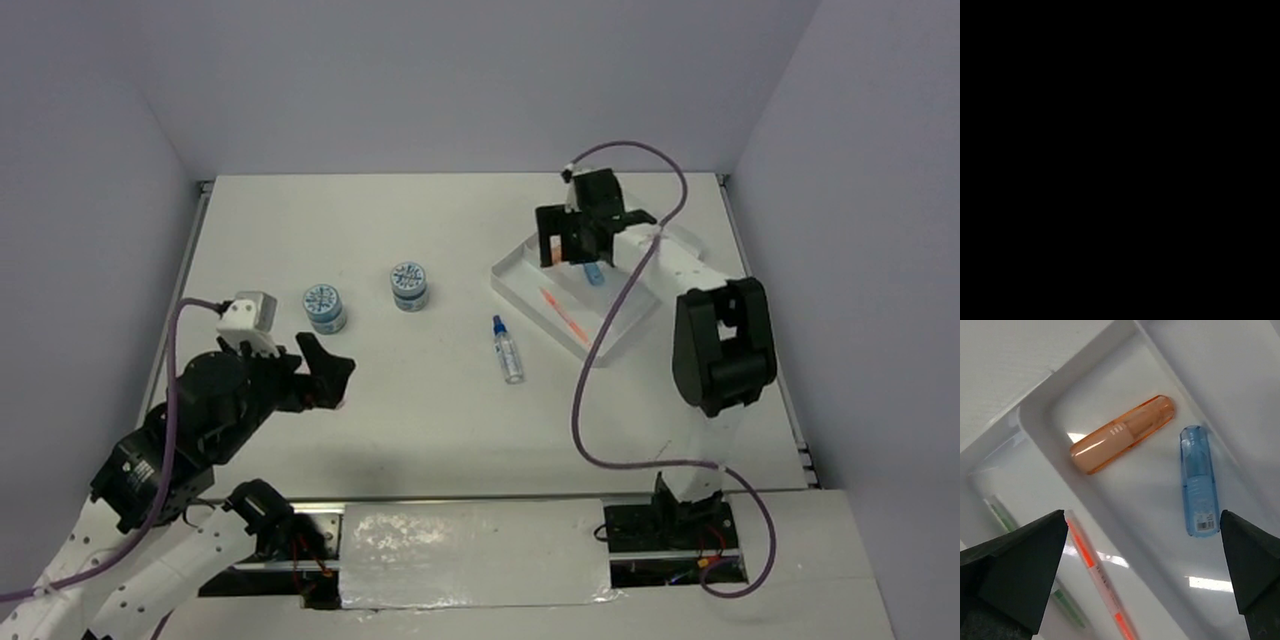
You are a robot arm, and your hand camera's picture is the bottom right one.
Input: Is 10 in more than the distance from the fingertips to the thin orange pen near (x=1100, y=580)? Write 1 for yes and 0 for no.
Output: 1
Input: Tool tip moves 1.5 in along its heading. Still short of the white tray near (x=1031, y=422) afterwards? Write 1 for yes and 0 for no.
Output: 1
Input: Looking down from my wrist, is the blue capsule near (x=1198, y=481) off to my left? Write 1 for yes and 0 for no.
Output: 0
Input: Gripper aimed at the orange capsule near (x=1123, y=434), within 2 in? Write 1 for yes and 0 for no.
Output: 1
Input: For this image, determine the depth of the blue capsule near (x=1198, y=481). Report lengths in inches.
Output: around 8.1 in
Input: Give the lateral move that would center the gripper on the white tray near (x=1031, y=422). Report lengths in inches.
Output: left 3.3 in
